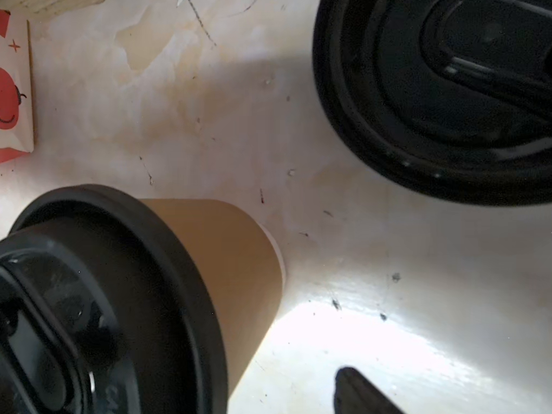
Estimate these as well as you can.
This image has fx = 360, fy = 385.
Operator: Which is the more distant of point 202,138 and point 1,276?
Robot: Point 202,138.
Operator: From where this photo was taken, how far away is point 234,69?
Robot: 17.3 cm.
Operator: Looking at this photo, what's the depth of point 25,167?
Robot: 23.9 cm.
Operator: In this picture, how far from the camera is point 128,398?
Robot: 7.9 cm.
Operator: Estimate the camera's range to point 514,245.
Robot: 14.6 cm.
